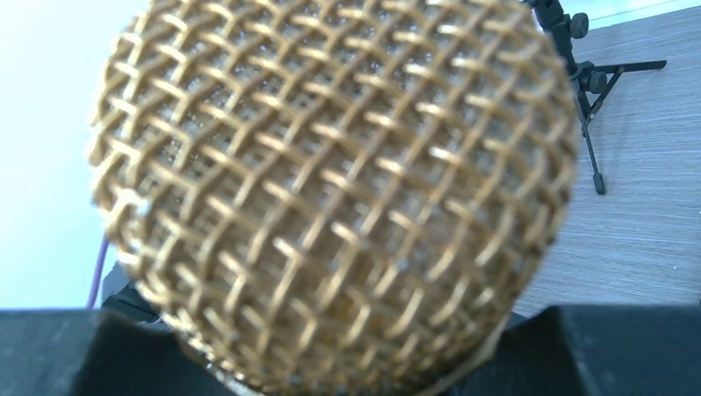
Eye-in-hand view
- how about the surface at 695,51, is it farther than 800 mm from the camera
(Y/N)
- N
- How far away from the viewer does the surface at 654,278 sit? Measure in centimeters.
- Approx. 34.5 cm
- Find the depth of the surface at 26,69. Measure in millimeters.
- Approx. 603 mm
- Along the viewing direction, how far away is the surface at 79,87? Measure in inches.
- Approx. 25.6 in
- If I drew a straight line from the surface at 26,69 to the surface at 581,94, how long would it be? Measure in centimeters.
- Approx. 77.5 cm
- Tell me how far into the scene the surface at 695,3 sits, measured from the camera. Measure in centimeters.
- Approx. 44.7 cm
